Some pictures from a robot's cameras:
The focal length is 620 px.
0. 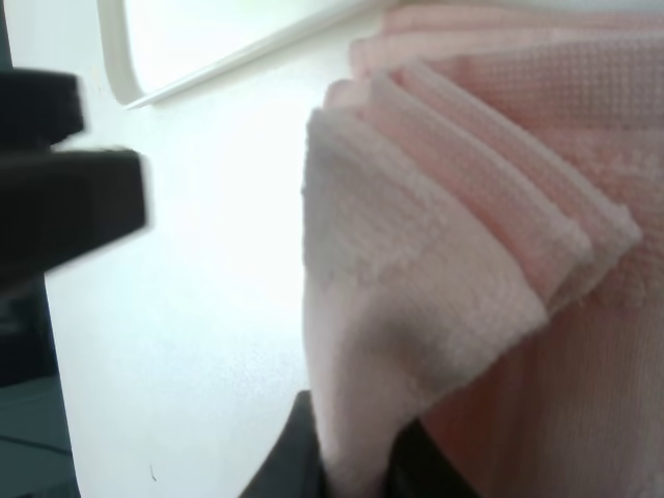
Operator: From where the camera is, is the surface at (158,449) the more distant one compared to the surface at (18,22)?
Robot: Nope.
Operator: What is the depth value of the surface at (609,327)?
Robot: 13.5 cm, roughly.
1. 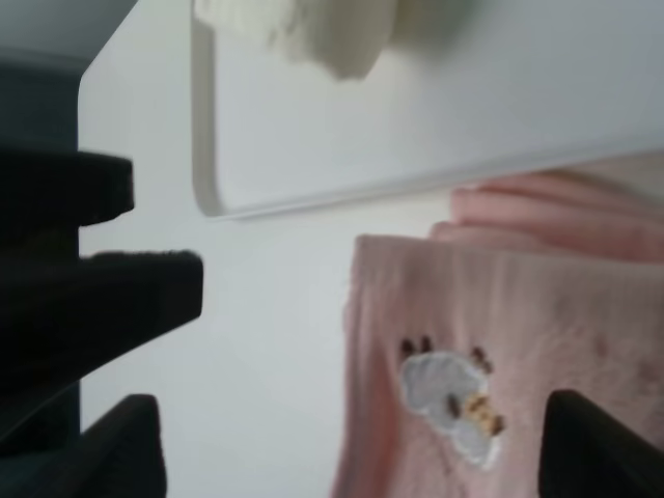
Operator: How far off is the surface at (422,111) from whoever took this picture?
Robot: Maybe 23.4 cm.
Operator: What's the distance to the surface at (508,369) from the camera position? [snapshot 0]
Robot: That's 15.6 cm.
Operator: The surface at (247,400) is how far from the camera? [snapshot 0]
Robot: That's 30.7 cm.
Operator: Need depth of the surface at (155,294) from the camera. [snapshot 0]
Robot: Looks like 40.8 cm.
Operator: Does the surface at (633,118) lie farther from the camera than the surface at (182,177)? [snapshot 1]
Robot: Nope.
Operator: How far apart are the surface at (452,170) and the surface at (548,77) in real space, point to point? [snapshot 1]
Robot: Close to 4.8 cm.
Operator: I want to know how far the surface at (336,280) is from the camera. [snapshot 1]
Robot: 28.9 cm.
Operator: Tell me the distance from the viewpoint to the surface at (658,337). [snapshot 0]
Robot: The depth is 12.7 cm.
